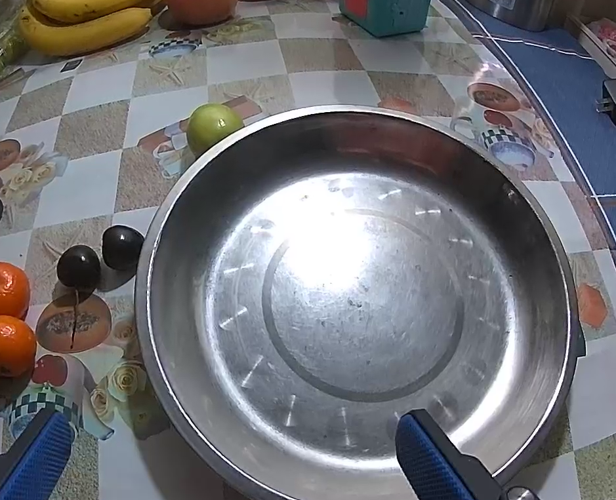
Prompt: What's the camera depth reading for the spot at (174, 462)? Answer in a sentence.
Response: That's 17.2 centimeters.

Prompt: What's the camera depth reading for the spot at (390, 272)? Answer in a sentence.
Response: That's 23.0 centimeters.

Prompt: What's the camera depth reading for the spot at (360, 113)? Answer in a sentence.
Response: That's 25.2 centimeters.

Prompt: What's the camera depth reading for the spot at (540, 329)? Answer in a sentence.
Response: That's 20.1 centimeters.

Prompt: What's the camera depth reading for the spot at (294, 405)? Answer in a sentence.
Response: That's 19.0 centimeters.

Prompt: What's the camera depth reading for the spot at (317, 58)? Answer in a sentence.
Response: That's 33.3 centimeters.

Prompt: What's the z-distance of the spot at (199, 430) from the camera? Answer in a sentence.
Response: The spot at (199, 430) sits about 15.2 centimeters away.

